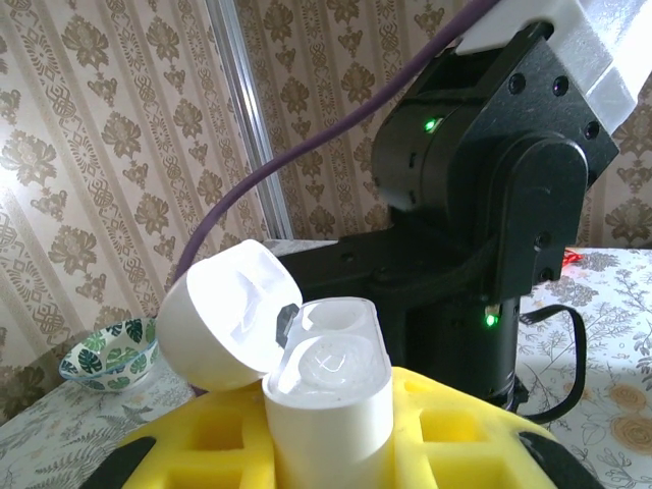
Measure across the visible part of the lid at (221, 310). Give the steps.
Real size ≈ 2.1 cm
Opposite edges: (184, 273), (276, 365)
Apparent size = sqrt((276 - 184)^2 + (365 - 273)^2) = 130 px
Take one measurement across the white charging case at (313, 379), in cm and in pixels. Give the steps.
Real size ≈ 4.3 cm
Opposite edges: (201, 261), (388, 458)
Apparent size = sqrt((388 - 201)^2 + (458 - 261)^2) = 272 px
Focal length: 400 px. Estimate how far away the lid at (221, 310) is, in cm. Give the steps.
Depth = focal length * real size / apparent size = 400 * 2.1 / 130 = 6.5 cm
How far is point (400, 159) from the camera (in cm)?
16.1
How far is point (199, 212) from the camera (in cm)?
77.0
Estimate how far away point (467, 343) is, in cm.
16.7
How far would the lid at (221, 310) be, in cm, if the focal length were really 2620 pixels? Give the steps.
Depth = focal length * real size / apparent size = 2620 * 2.1 / 130 = 42.3 cm
